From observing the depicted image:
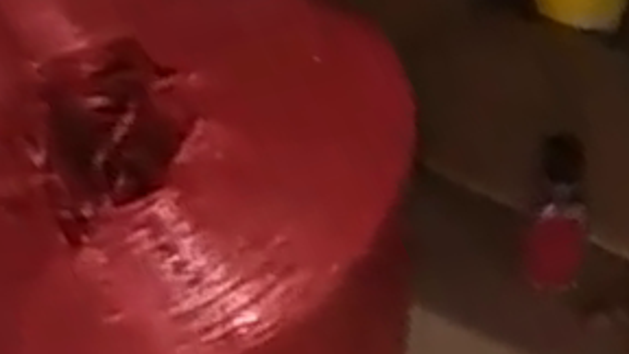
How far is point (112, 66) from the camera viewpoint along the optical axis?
2.089ft

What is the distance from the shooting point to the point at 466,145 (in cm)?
74.2

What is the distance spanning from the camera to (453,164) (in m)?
0.751

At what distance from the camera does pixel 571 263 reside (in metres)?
0.665

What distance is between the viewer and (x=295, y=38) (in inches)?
27.89

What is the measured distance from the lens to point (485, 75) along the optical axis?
725mm

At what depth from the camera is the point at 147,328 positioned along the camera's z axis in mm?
533

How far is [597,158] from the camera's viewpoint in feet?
2.384
